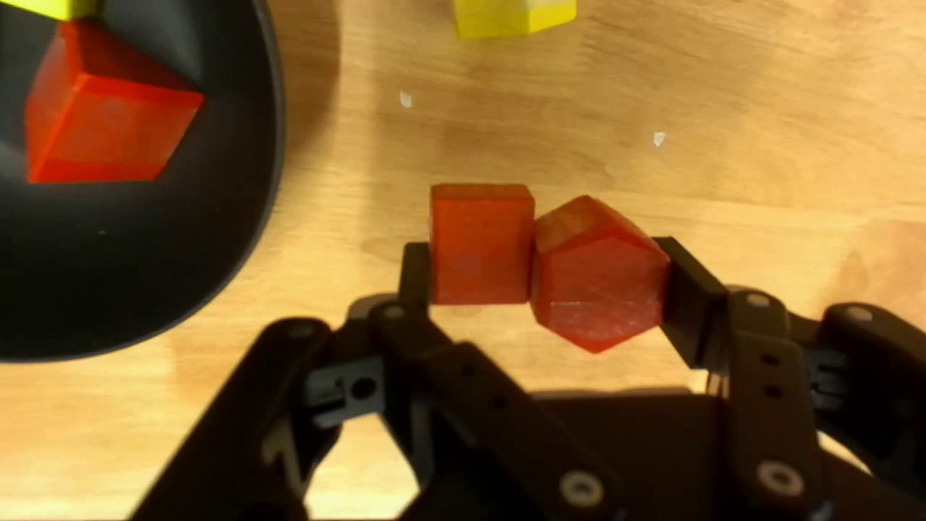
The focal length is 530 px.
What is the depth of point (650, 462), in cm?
7.8
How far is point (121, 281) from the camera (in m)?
0.194
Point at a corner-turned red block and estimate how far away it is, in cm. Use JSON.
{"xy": [597, 289], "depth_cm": 14.3}
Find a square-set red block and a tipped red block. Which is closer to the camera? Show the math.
Square-set red block: pixel (481, 245), depth ≈ 14.7 cm
Tipped red block: pixel (116, 124), depth ≈ 17.2 cm
Comparison: 14.7 < 17.2
Closer: square-set red block
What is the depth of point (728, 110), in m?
0.210
